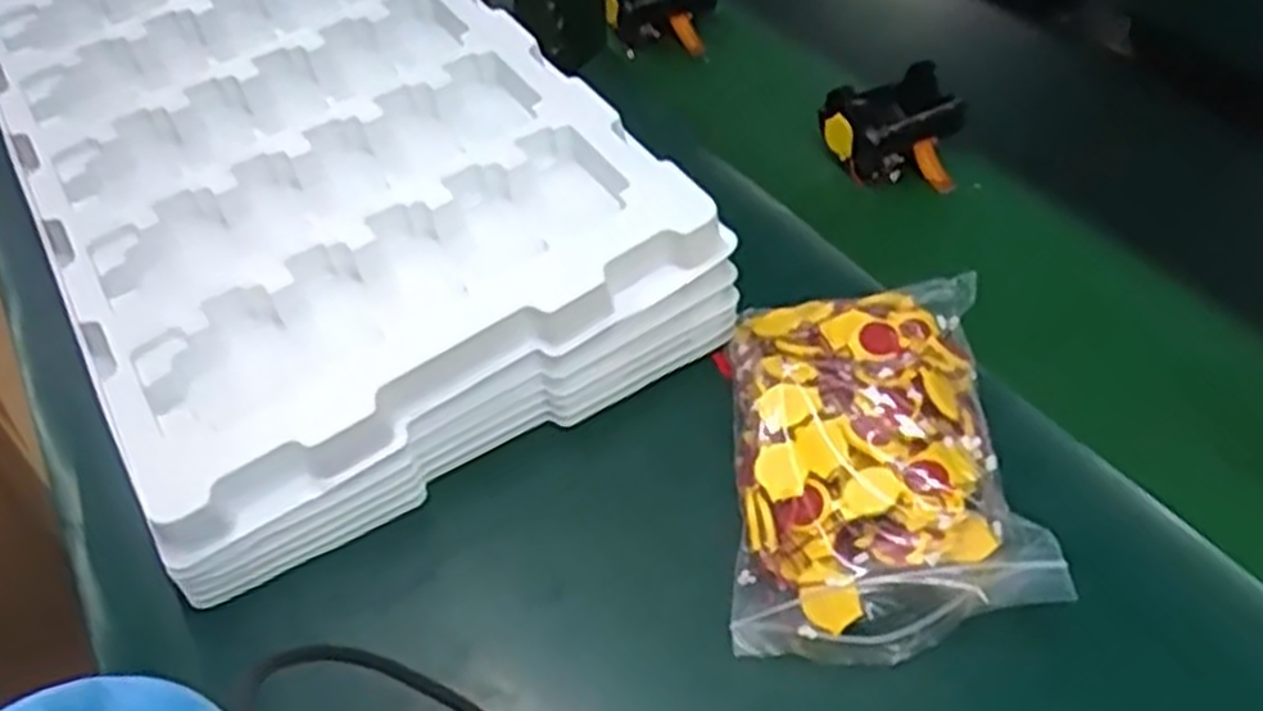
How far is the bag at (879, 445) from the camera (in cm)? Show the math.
Endpoints: (901, 288), (901, 662)
Real span ~ 14.2 cm
Span in pixels = 662 - 288 = 374 px
Focal length ~ 980 px
Distance from the camera = focal length * real span / span in pixels = 980 * 14.2 / 374 = 37.2 cm
